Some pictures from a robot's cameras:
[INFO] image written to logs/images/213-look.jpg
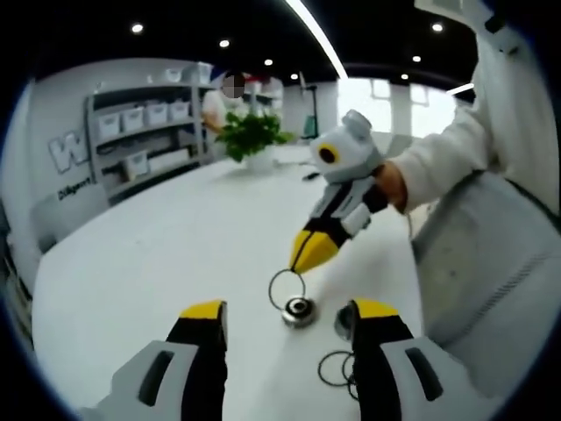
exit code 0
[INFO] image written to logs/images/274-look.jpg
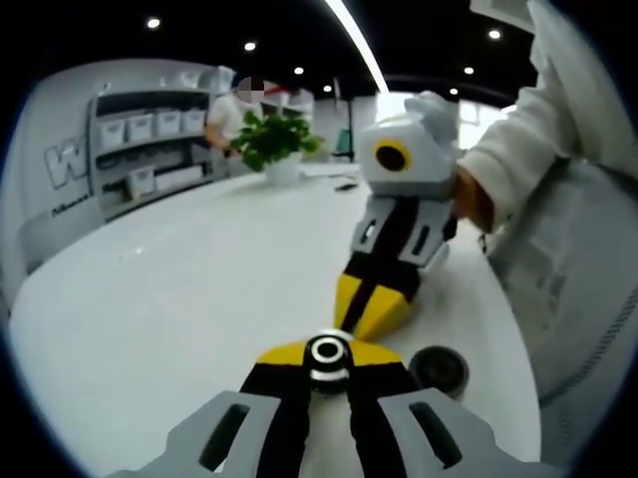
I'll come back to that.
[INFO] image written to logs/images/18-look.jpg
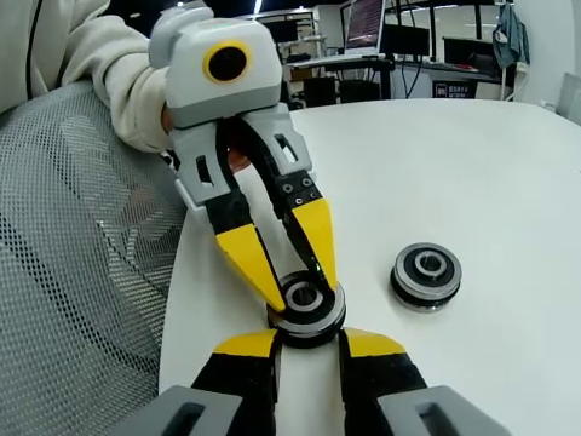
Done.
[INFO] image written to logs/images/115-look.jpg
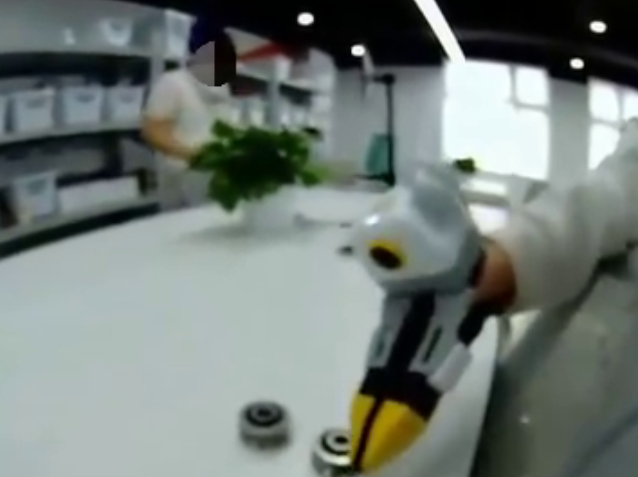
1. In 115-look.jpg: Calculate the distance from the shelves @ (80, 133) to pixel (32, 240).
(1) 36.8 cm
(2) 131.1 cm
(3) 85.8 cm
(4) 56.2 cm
3
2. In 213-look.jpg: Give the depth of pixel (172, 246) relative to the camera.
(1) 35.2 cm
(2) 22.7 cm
1
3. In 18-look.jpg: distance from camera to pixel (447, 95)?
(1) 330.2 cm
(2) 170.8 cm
2
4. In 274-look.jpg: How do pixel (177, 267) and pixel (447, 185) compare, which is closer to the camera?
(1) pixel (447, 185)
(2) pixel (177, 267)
1
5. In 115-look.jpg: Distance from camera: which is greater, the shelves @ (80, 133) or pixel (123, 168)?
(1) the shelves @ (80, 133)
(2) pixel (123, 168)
2
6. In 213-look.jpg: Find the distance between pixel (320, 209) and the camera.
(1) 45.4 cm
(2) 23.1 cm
2
